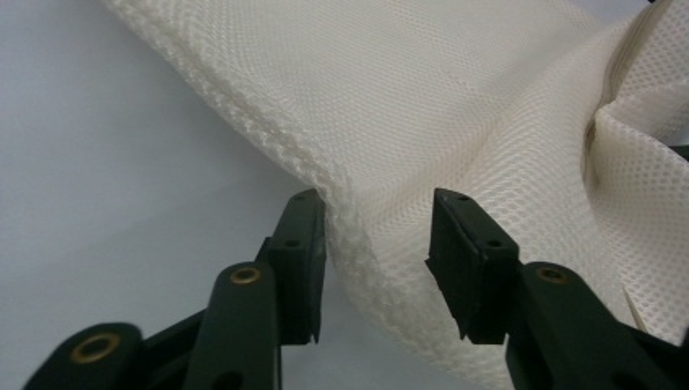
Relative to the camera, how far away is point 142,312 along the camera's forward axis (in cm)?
12.8

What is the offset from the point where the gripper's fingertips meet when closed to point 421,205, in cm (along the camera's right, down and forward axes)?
(3.0, -0.2, 6.7)

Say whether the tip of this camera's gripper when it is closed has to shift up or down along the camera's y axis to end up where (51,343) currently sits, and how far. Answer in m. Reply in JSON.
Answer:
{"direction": "down", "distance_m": 0.042}

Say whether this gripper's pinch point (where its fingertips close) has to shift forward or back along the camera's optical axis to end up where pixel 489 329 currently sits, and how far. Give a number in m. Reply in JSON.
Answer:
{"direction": "back", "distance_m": 0.035}

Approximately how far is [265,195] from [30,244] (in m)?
0.088

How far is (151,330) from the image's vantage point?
12.7 centimetres

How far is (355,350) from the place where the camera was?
0.144m

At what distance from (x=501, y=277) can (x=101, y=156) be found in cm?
15.9

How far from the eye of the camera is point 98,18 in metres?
0.179

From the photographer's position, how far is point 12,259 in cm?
12.4

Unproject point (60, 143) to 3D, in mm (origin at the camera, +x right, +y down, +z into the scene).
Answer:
(-119, -22, 146)

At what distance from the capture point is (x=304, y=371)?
0.135 meters

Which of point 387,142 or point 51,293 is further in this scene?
point 387,142

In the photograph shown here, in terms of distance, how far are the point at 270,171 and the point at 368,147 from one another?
5.5 cm

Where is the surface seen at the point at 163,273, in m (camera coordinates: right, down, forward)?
(-0.070, 0.030, 0.136)

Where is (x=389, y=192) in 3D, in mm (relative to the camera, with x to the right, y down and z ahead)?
(23, -1, 180)

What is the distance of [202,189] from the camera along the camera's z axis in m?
0.156

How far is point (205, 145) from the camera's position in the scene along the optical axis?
16.6 cm

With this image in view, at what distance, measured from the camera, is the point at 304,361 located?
0.449 feet

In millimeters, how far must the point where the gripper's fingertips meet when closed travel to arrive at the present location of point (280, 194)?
66

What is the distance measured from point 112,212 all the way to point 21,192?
0.032m

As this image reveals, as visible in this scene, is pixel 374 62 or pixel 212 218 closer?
pixel 212 218

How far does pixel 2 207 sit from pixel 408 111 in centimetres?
19.3

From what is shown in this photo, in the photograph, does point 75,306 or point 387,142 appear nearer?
point 75,306

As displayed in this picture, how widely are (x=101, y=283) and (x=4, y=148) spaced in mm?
69
